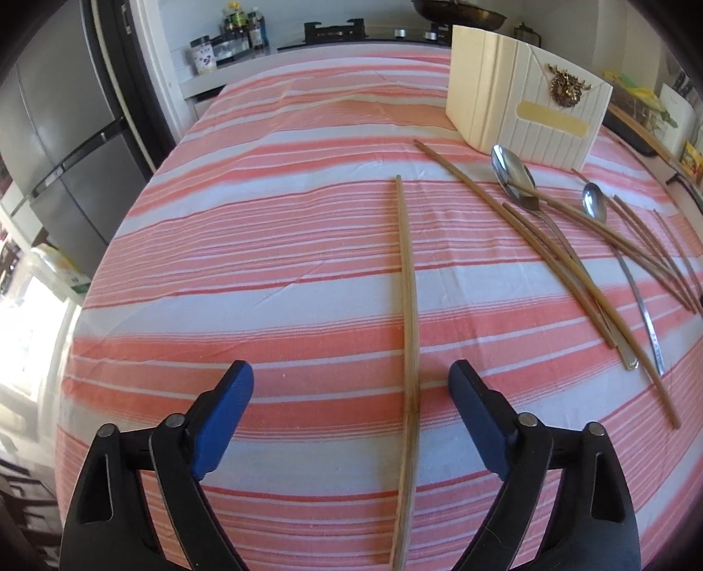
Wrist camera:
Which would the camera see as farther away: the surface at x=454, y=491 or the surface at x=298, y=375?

the surface at x=298, y=375

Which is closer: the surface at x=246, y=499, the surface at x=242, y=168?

the surface at x=246, y=499

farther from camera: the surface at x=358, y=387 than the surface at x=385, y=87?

no

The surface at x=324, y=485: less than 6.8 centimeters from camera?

no

